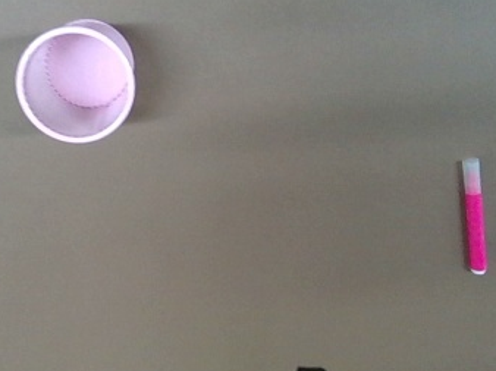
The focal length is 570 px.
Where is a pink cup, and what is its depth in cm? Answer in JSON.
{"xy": [77, 68], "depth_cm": 51.9}
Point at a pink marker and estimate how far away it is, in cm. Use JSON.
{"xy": [471, 166], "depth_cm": 56.4}
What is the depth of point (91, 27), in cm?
46.5
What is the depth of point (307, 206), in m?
0.580
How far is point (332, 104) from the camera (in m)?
0.543
